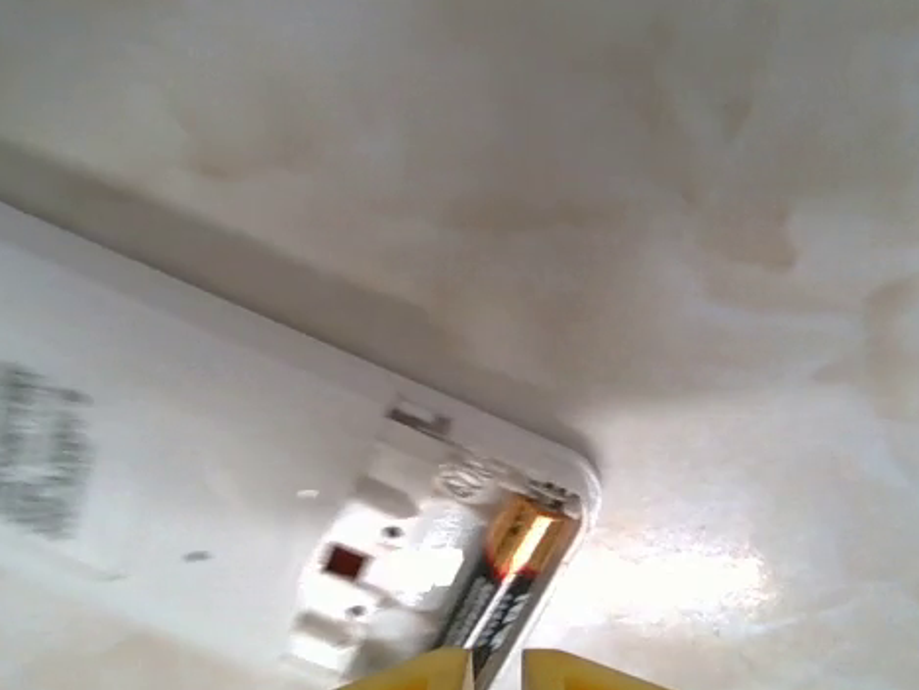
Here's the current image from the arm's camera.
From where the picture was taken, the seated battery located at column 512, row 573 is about 12 cm away.
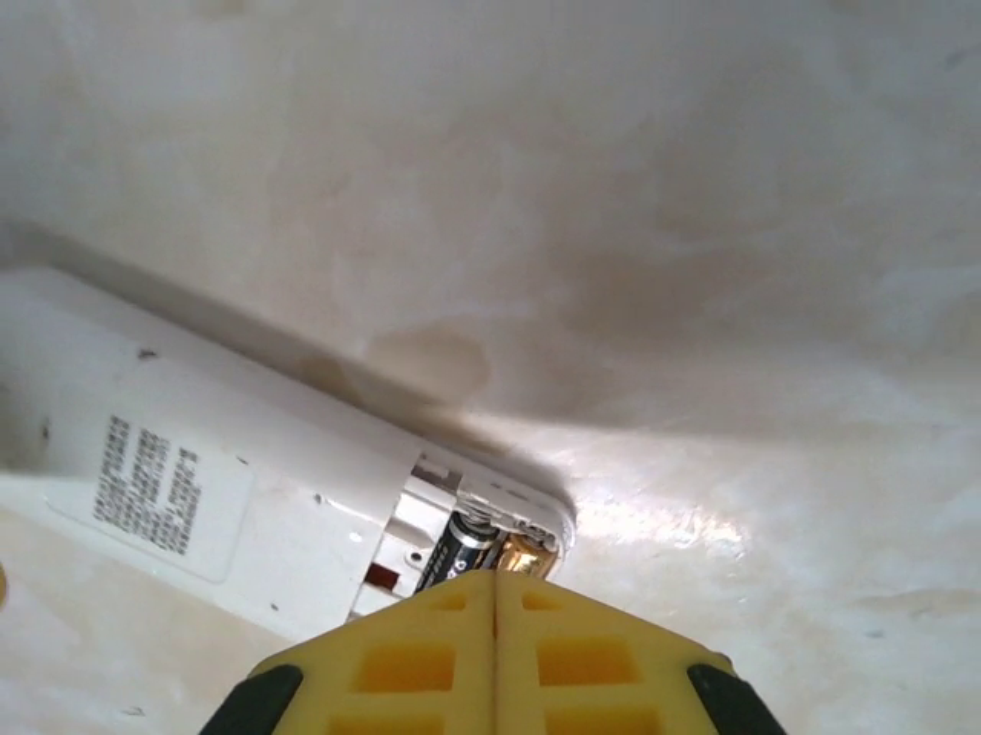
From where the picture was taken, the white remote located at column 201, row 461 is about 11 cm away.
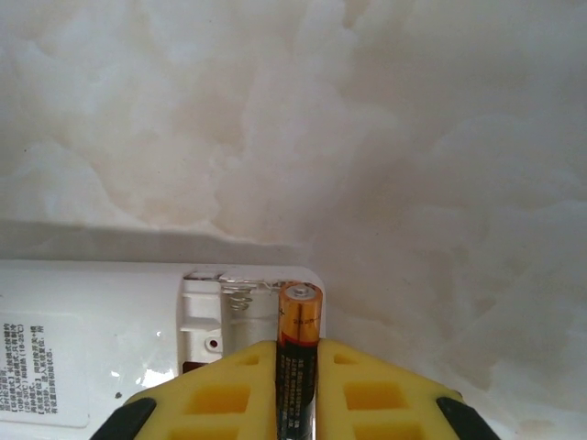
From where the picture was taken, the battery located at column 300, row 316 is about 8 cm away.
